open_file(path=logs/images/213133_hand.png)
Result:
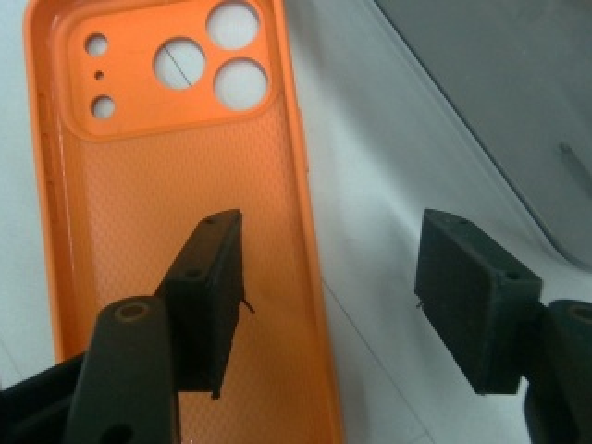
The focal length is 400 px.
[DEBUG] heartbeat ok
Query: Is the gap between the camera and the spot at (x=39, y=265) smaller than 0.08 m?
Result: nope
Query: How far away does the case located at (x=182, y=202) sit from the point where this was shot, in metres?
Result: around 0.121 m
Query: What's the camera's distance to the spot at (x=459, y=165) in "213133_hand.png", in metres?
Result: around 0.121 m
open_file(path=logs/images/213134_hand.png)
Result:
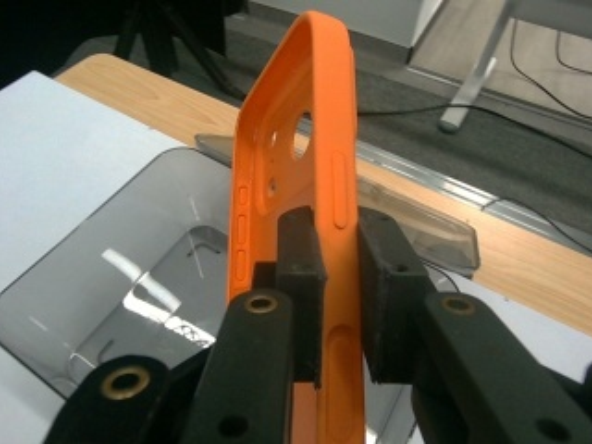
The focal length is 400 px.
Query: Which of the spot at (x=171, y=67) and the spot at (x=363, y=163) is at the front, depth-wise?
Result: the spot at (x=363, y=163)
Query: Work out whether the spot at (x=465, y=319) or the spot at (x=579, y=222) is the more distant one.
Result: the spot at (x=579, y=222)
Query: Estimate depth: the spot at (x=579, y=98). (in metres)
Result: around 1.568 m
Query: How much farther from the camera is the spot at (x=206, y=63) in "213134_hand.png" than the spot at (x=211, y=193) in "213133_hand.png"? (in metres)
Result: 1.402 m
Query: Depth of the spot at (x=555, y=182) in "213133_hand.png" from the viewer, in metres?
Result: around 0.117 m
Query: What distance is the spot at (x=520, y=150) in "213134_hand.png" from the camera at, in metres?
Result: around 1.392 m
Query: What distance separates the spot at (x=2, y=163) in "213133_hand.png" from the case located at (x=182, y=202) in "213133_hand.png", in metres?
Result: around 0.062 m
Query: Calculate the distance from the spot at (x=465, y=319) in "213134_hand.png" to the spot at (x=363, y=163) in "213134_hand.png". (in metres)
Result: around 0.405 m
